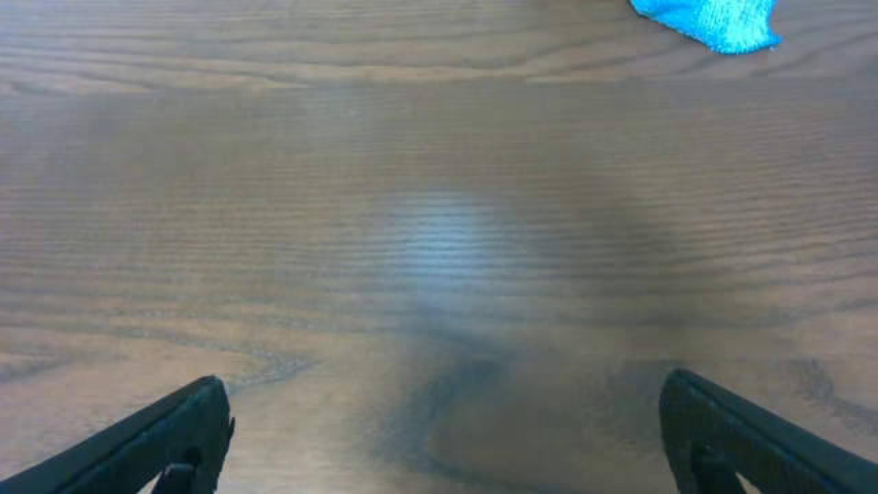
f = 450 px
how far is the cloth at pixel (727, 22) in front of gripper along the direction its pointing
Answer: 25.1 cm
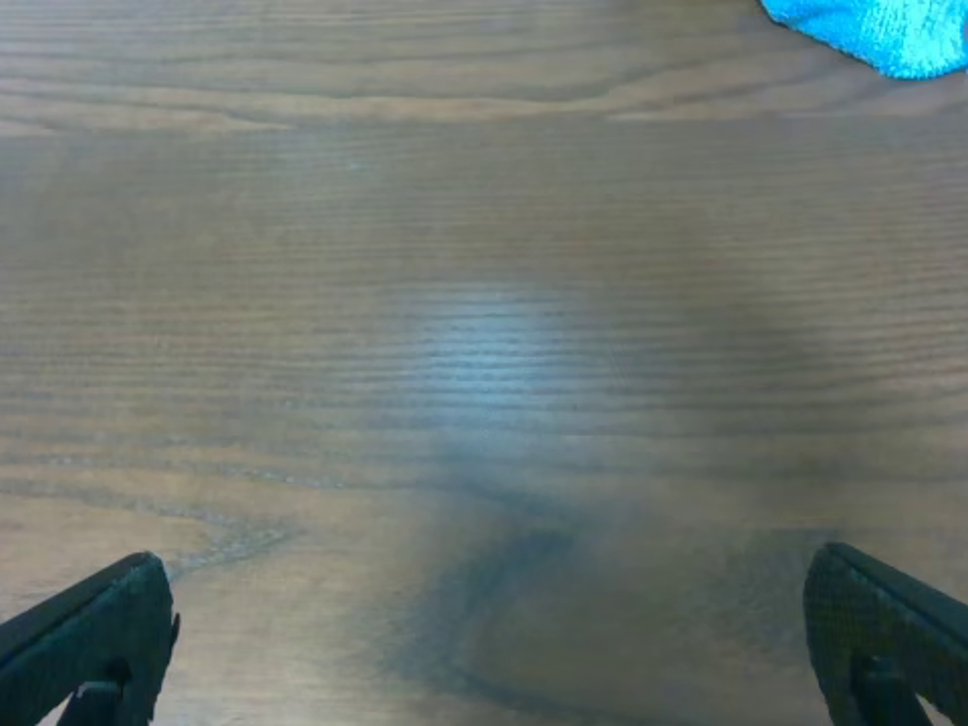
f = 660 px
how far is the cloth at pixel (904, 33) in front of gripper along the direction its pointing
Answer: 25.1 cm
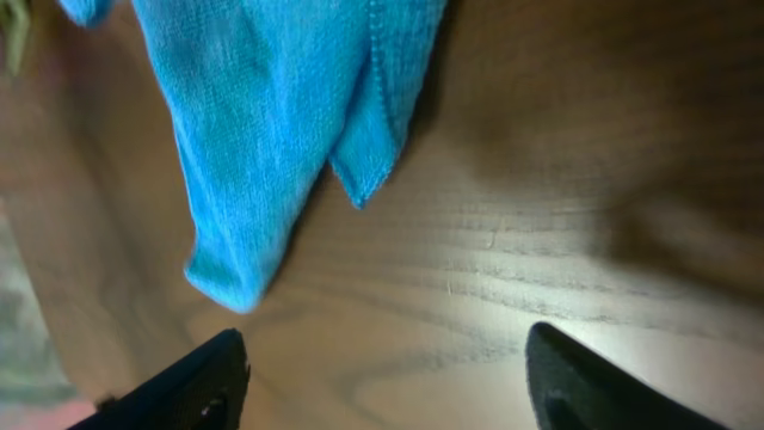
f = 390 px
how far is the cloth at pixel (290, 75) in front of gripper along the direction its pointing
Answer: 6.6 cm
